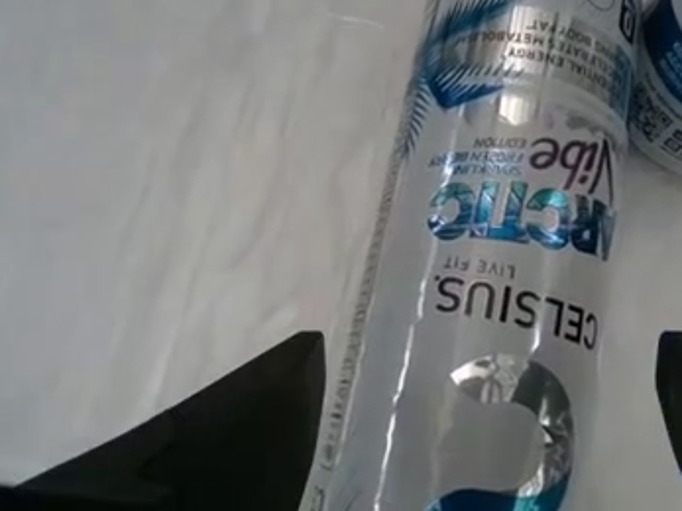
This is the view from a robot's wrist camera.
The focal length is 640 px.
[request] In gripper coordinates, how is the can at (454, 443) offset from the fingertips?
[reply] 5 mm left, 18 mm down and 0 mm back
